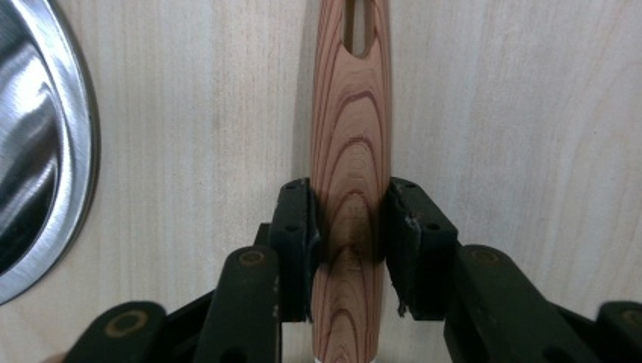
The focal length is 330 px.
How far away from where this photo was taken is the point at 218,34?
10.3cm

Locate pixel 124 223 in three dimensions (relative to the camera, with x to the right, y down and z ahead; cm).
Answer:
(-7.0, 1.5, 11.6)

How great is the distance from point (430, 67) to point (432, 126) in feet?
0.06

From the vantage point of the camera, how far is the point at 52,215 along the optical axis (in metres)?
0.11

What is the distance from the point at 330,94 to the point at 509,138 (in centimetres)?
6.7

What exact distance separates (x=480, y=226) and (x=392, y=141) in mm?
45

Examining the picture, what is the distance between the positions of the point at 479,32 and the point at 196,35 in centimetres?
9.0

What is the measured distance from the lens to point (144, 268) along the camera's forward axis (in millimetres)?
120

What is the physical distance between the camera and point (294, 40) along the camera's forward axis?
10.4 cm

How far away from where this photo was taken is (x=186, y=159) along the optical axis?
0.366 feet

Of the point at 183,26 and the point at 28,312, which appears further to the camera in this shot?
the point at 28,312

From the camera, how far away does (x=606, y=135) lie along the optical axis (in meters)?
0.11

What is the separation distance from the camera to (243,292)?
0.197 ft

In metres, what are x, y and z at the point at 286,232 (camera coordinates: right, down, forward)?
(-0.008, 0.011, 0.074)

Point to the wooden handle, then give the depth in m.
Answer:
(350,152), 0.087 m

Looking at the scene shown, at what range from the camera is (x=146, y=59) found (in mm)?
105

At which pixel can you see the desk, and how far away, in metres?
[530,114], 0.109 metres
